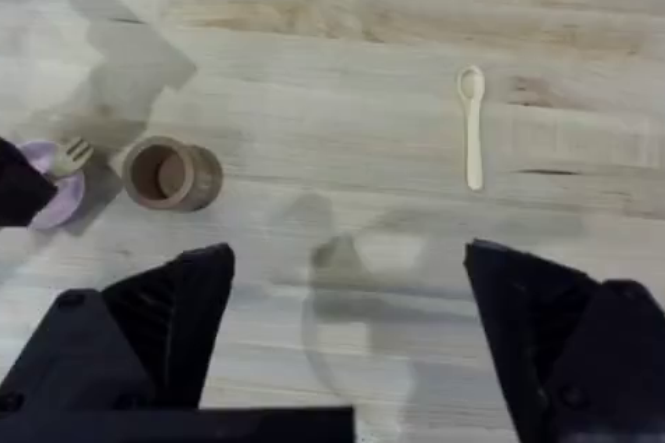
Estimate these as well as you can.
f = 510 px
- Kindly provide the distance between the cup at (171,173) and the spoon at (471,120). (Unit: centimeters) Reply in plain English.
- Straight line: 26.9 centimetres.
- Before I do anything, I need to know how wide the cup is. (Unit: centimeters) Reply in plain English.
- Looks like 5.5 centimetres.
- longest dimension the cup
(Unit: centimeters) Reply in plain English.
- close to 8.4 centimetres
- Camera-to-spoon range (centimeters)? Reply in plain English.
- About 46.1 centimetres from the camera.
- How far from the camera would you say the cup is (centimeters)? Reply in plain English.
- 44.2 centimetres, roughly.
